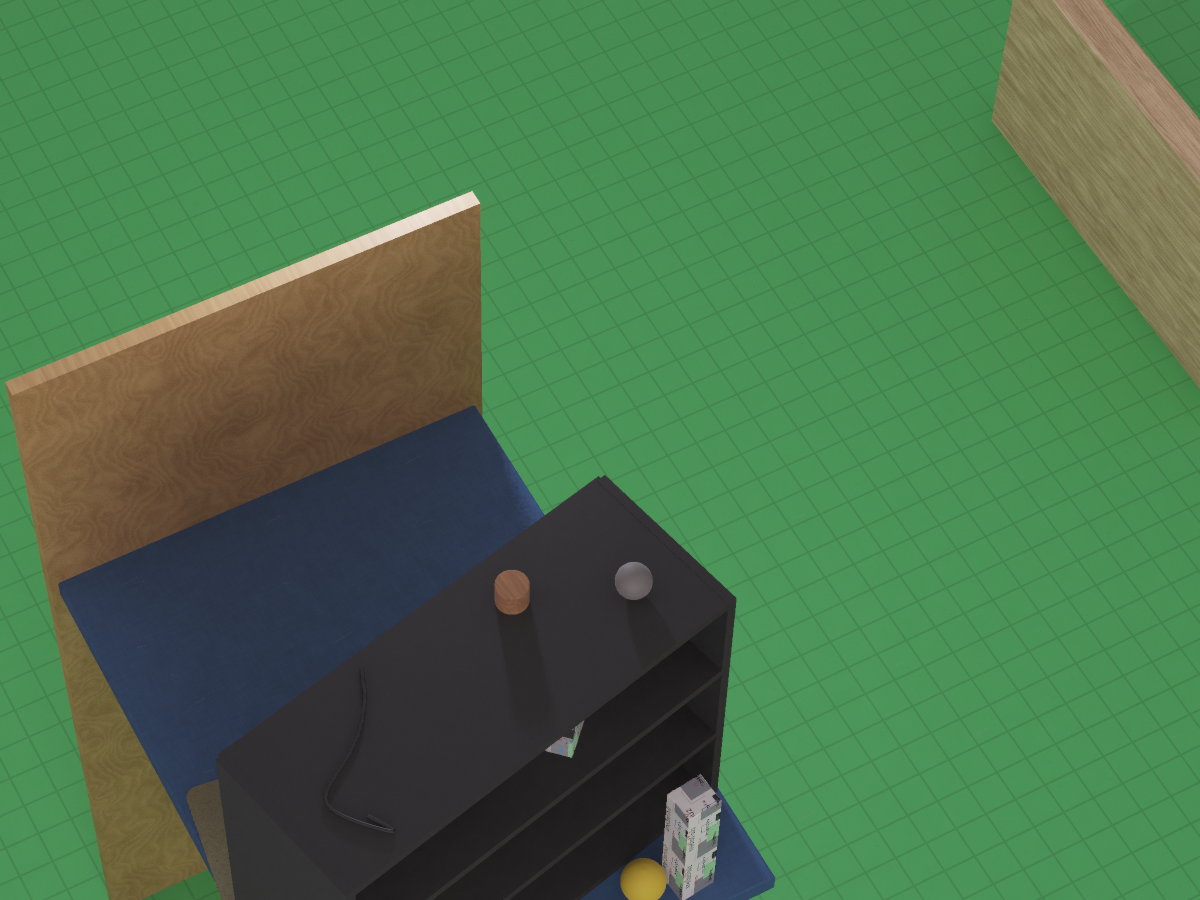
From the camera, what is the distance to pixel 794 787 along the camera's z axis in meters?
5.049

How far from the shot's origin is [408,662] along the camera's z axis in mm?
3681

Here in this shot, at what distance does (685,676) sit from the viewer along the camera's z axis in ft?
12.587

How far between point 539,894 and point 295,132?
203.6 cm

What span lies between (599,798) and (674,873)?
14.2 centimetres

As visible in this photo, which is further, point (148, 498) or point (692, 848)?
point (148, 498)

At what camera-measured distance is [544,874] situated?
4001 mm

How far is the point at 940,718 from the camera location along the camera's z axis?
5.118 meters

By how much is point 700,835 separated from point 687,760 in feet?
0.600

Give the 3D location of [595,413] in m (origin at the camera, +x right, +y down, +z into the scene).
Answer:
(-0.007, -0.055, 5.407)

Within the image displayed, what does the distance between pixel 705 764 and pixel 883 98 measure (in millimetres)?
2004

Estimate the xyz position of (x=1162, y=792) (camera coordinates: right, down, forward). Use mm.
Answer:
(800, 487, 5057)

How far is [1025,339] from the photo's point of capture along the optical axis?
550.4cm

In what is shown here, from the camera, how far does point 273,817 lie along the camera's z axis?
3.575m

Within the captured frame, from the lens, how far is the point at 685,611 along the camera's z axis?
372.4 centimetres

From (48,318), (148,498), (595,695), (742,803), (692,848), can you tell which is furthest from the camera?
(48,318)

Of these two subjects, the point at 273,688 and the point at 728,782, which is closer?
the point at 273,688

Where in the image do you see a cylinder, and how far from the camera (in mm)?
(512, 592), 3695 mm
